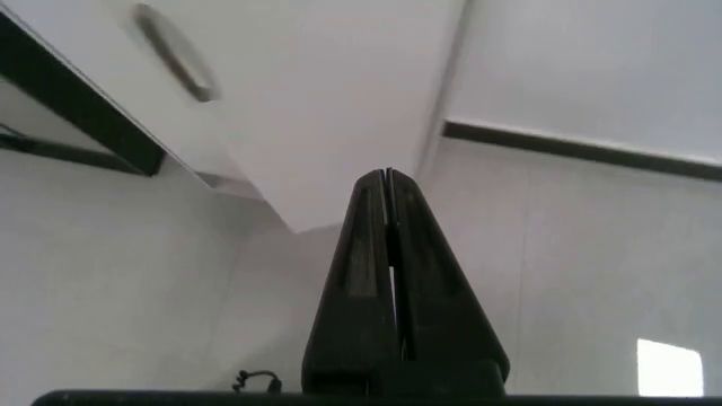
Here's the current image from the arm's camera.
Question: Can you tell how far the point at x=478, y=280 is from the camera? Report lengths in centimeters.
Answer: Approximately 87.7 centimeters

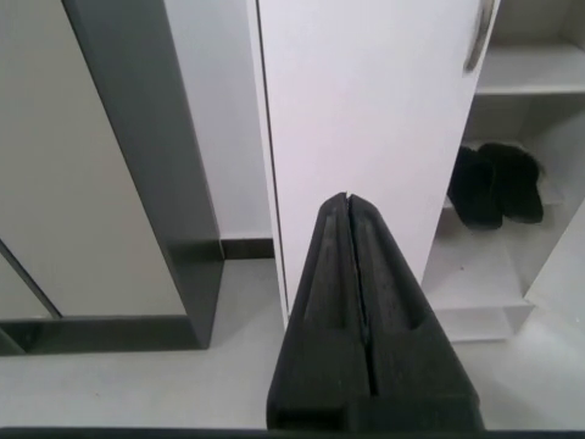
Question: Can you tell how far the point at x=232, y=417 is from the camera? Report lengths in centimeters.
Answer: Approximately 77.5 centimeters

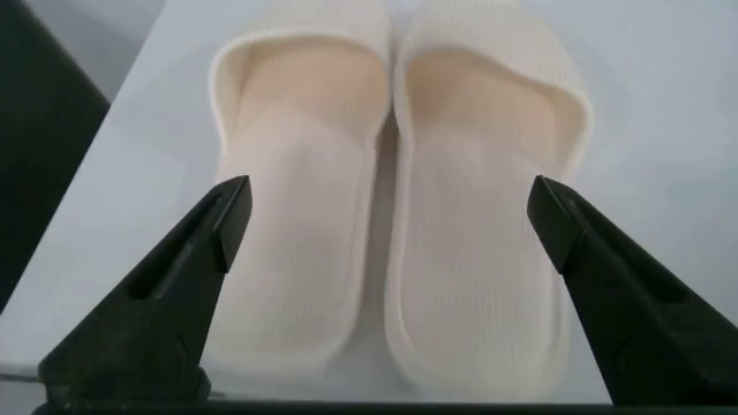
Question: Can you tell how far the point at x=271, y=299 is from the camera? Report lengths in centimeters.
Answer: Approximately 20.4 centimeters

